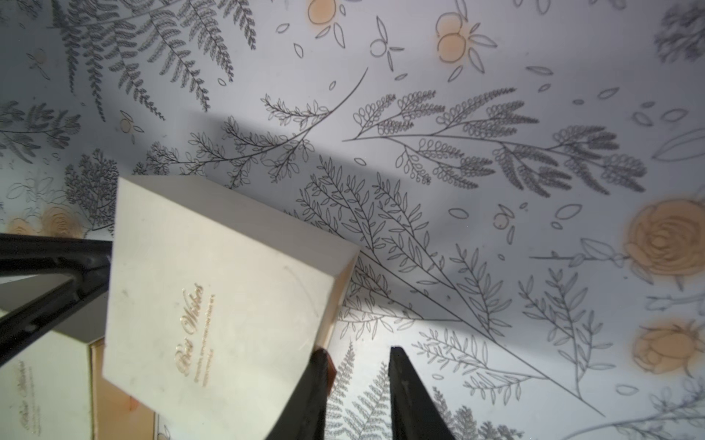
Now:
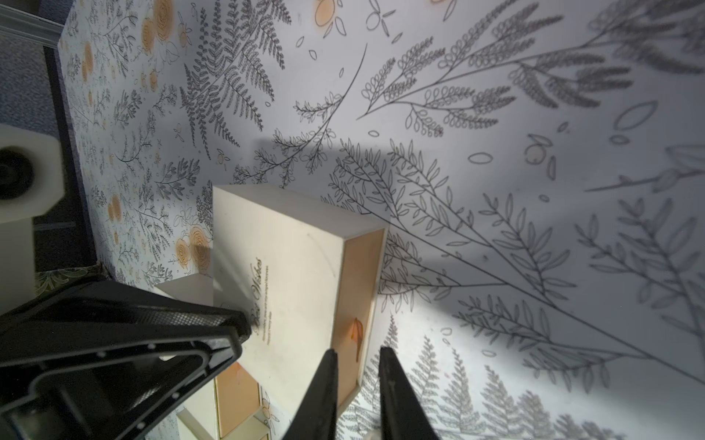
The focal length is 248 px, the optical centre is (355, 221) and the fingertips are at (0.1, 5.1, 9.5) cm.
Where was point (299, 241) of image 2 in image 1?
[270, 272]
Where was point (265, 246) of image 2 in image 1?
[213, 271]
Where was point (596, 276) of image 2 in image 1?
[525, 320]
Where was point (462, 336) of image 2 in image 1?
[417, 363]
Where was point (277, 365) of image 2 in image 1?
[218, 410]
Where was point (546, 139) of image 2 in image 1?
[511, 211]
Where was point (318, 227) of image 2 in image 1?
[303, 261]
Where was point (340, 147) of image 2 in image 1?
[317, 163]
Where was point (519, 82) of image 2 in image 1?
[500, 160]
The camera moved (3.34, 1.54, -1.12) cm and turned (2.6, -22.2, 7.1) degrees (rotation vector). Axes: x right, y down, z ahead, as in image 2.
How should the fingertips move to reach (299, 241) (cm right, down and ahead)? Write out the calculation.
In image 1: (270, 272)
Lens distortion: small
Without the rotation = (270, 272) rotated by (-2.6, 22.2, -7.1) degrees = (376, 285)
Parallax in x = 376 - 299 = 77 px
Pixels from centre = 376 - 355 = 21 px
Depth = (focal length * move right - pixels from centre * move ahead) / parallax = (248 * 3.34 - 21 * (-1.12)) / 77 = (828.32 - (-23.52)) / 77 = 851.84 / 77 = 11.1 cm
Right of the camera = (x - centre x) * depth / focal length = (299 - 355) * 11.1 / 248 = -2.5 cm
Down from the camera = (y - centre y) * depth / focal length = (241 - 221) * 11.1 / 248 = 0.9 cm
Offset = (right, down, depth) - fingertips = (-2.5, 0.9, 11.1) - (0.1, 5.1, 9.5) = (-2.6, -4.2, 1.6) cm
Between the fingers? no
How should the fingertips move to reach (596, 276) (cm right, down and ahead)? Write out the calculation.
In image 1: (525, 320)
Lens distortion: small
Without the rotation = (525, 320) rotated by (-2.6, 22.2, -7.1) degrees = (762, 348)
Parallax in x = 762 - 596 = 166 px
Pixels from centre = 762 - 355 = 407 px
Depth = (focal length * move right - pixels from centre * move ahead) / parallax = (248 * 3.34 - 407 * (-1.12)) / 166 = (828.32 - (-455.84)) / 166 = 1284.16 / 166 = 7.7 cm
Right of the camera = (x - centre x) * depth / focal length = (596 - 355) * 7.7 / 248 = 7.5 cm
Down from the camera = (y - centre y) * depth / focal length = (276 - 221) * 7.7 / 248 = 1.7 cm
Offset = (right, down, depth) - fingertips = (7.5, 1.7, 7.7) - (0.1, 5.1, 9.5) = (7.4, -3.4, -1.8) cm
Between the fingers? no
